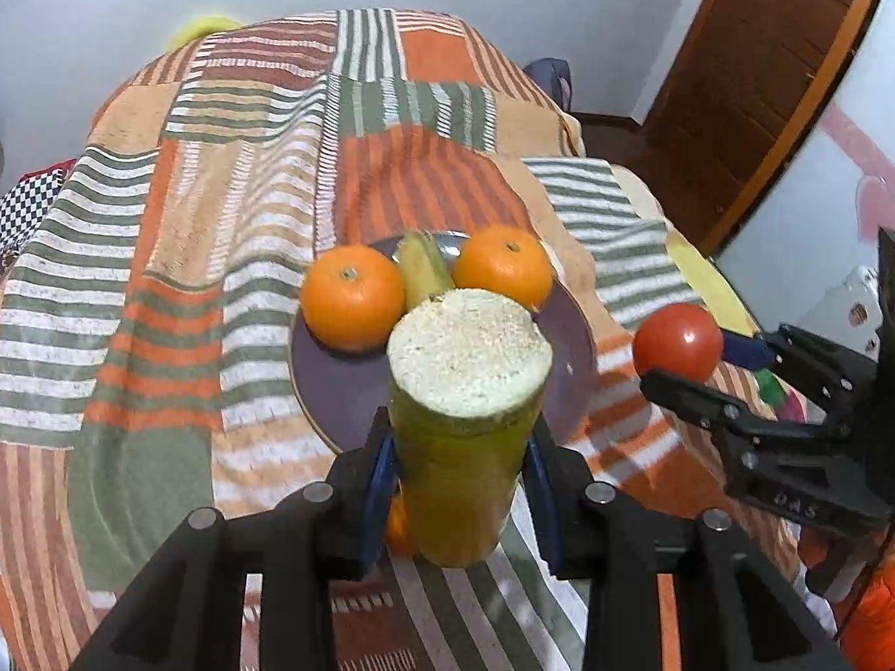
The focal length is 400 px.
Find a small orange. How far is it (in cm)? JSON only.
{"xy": [350, 298], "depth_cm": 21.0}
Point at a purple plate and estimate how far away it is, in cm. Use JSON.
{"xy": [339, 391], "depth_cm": 21.7}
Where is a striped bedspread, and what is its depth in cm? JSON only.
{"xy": [128, 394], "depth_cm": 17.5}
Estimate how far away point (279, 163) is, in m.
0.303
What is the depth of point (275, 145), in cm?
34.2
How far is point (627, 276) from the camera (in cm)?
34.3
